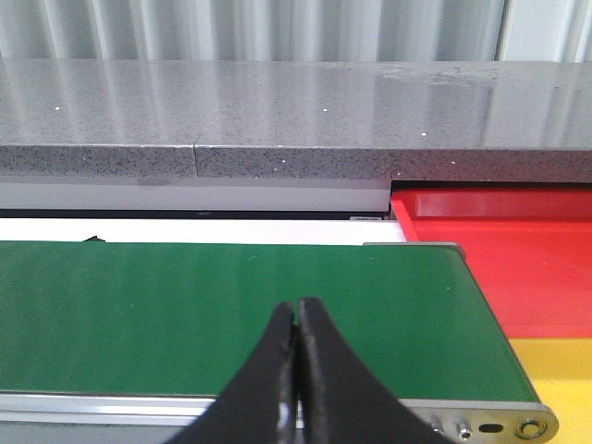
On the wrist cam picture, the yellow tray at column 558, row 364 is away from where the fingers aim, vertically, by 14.5cm down.
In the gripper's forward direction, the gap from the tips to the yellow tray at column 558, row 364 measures 17.0cm.
